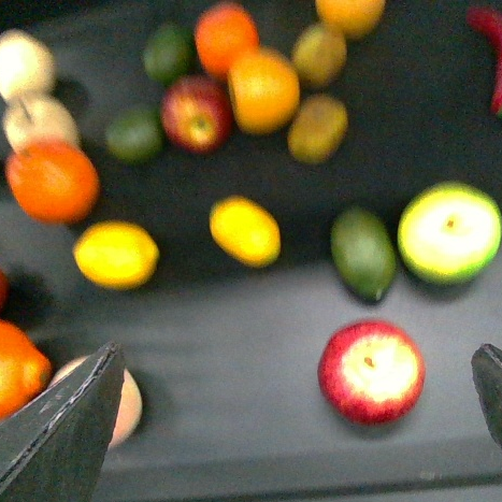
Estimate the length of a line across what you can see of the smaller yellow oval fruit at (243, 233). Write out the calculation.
True size ≈ 5.7 cm
Edges: (229, 253), (262, 208)
Apparent size = √((262 − 229)² + (253 − 208)²) = 56 px
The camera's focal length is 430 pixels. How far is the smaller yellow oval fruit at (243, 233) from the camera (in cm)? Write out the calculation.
Depth = focal length × true size ÷ apparent size = 430 × 5.7 ÷ 56 = 43.8 cm
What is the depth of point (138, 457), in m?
0.41
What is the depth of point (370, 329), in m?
0.34
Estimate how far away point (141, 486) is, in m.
0.40
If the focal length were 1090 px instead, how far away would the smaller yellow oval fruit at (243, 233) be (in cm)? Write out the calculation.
Depth = focal length × true size ÷ apparent size = 1090 × 5.7 ÷ 56 = 110.9 cm
